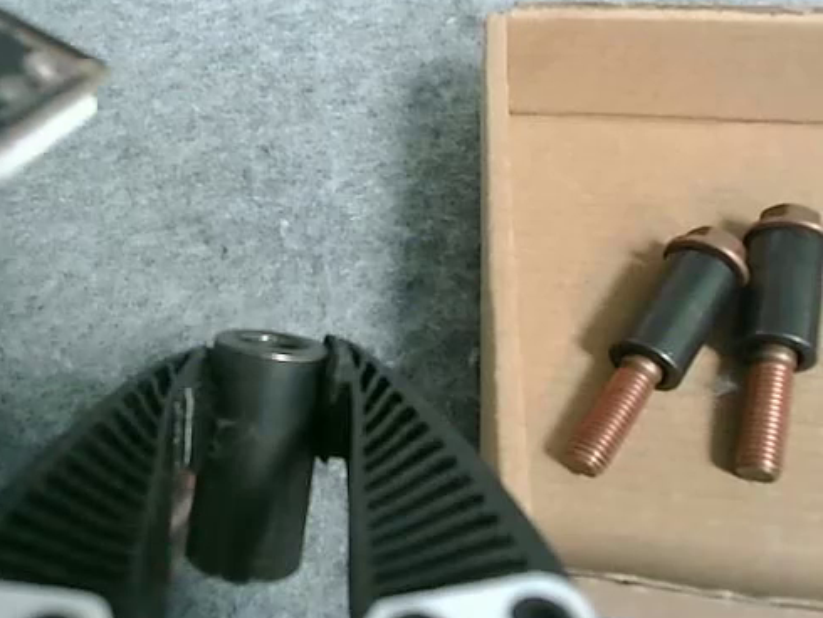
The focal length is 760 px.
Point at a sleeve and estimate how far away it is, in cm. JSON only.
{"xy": [254, 474], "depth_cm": 11.8}
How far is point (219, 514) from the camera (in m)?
0.118
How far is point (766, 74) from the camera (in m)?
0.224
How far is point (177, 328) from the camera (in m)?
0.208
